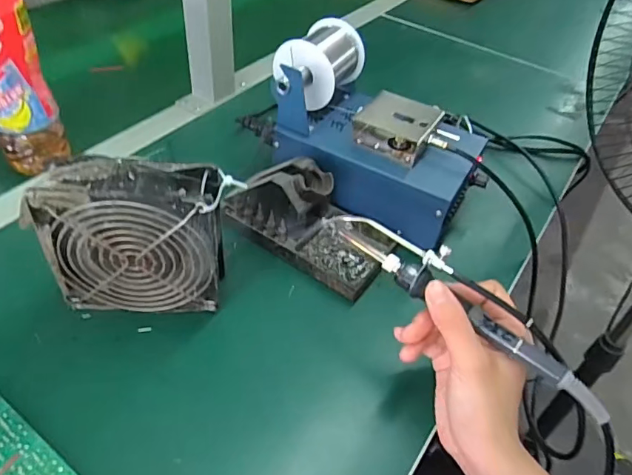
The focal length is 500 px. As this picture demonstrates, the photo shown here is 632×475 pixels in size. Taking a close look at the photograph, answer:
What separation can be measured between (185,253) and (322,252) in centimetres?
13.9

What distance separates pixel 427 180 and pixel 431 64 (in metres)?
0.413

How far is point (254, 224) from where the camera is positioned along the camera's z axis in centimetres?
44.9

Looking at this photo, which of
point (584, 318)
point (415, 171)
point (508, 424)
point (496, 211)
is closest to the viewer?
point (508, 424)

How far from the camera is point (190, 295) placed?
14.88 inches

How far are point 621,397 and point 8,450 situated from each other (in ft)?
4.321

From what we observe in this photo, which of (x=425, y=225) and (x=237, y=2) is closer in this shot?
(x=425, y=225)

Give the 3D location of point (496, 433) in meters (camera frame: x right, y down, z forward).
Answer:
(0.110, 0.120, 0.310)

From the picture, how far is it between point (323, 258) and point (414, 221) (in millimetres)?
89

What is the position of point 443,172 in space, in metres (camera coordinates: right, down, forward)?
(0.113, -0.058, 0.442)

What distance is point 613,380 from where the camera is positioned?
121.4 cm

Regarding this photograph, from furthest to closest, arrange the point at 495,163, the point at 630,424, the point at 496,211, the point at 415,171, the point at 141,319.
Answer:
the point at 630,424 → the point at 495,163 → the point at 496,211 → the point at 415,171 → the point at 141,319

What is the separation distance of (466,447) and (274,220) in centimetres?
22.6

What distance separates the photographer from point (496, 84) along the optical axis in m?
0.721

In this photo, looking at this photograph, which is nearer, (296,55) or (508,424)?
(508,424)

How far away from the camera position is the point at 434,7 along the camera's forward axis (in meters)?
0.912

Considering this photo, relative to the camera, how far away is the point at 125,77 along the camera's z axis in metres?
0.974

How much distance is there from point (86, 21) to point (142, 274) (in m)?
0.746

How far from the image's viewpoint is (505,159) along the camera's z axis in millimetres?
591

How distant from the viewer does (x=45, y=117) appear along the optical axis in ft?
1.560

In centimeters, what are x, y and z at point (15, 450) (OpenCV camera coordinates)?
(-18.4, 13.0, 29.9)

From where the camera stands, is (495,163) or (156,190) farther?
(495,163)

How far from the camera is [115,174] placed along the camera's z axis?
32.4cm
